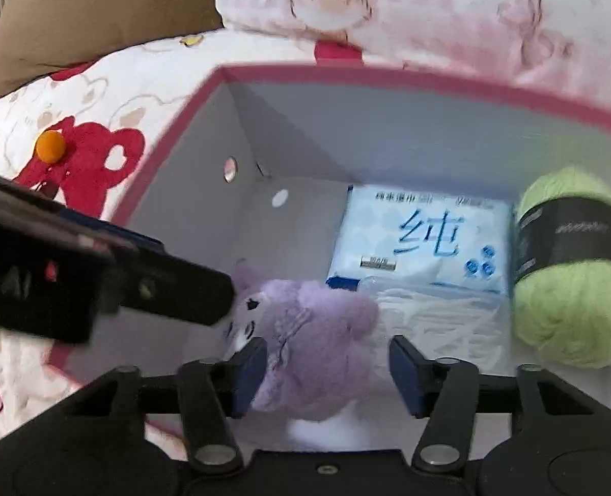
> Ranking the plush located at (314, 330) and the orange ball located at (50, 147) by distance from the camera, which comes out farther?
Probably the orange ball.
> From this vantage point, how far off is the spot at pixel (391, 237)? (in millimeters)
Somewhere near 235 millimeters.
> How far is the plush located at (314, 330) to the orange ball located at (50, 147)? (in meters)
roughly 0.399 meters
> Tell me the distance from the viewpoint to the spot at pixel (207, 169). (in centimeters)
23.6 centimeters from the camera.
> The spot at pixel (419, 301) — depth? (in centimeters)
Close to 20.4 centimeters.
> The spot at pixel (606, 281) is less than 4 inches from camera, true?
Nope.
